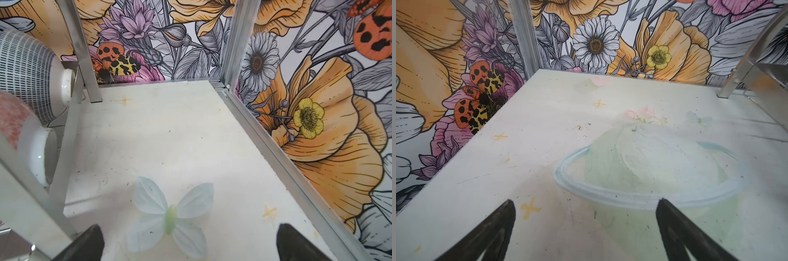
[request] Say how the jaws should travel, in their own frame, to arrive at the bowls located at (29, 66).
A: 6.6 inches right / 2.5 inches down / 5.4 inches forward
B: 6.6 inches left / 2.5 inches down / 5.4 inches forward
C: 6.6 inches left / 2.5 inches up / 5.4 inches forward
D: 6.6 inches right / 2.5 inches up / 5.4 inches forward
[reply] C
